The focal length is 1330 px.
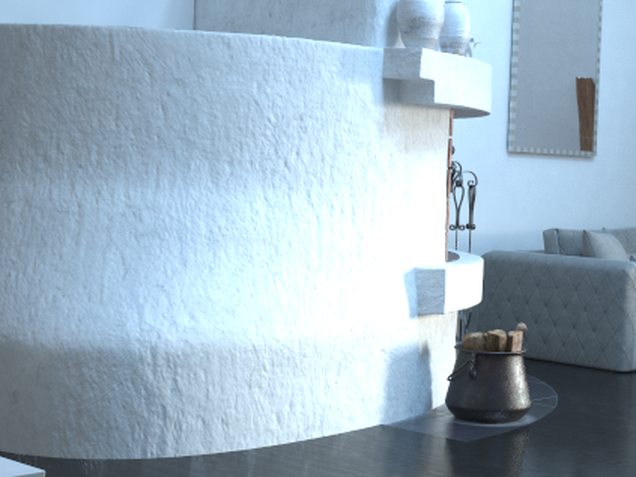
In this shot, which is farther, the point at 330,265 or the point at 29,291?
the point at 330,265

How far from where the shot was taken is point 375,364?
18.5 ft

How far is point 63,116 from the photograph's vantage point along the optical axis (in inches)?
209

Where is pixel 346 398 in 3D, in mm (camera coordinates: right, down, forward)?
(120, 649, 5500)

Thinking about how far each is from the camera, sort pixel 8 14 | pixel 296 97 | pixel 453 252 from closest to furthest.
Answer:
1. pixel 296 97
2. pixel 8 14
3. pixel 453 252

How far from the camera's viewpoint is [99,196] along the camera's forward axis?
5.26 m

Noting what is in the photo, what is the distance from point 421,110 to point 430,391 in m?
1.28

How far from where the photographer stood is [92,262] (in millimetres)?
5115

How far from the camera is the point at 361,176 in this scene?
5620mm

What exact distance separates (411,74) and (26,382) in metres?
1.97

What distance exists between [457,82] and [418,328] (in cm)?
110

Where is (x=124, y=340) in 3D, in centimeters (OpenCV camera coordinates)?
(-69, 36, 492)

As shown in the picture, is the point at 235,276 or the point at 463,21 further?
the point at 463,21

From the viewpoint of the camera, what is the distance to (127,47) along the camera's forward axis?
5.27 meters

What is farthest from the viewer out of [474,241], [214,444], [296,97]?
[474,241]

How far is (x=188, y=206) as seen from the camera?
5.26 meters

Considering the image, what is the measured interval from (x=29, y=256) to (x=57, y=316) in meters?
0.33

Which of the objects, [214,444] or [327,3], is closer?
[214,444]

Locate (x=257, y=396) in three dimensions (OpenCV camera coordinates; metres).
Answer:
(-0.22, 0.60, 5.15)

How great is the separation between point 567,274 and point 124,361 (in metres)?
3.39

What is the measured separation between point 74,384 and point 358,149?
1.53 metres

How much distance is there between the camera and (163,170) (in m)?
5.29

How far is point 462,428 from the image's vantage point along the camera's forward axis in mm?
5665
